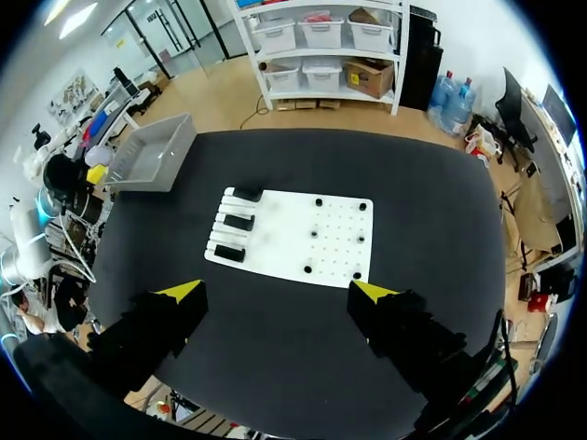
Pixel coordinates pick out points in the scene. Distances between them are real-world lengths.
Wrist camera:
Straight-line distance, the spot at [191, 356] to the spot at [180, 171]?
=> 0.454 m
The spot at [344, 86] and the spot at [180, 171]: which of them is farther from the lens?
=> the spot at [344, 86]
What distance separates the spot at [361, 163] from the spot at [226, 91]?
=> 2.368 m
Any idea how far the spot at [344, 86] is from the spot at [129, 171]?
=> 1.683 m
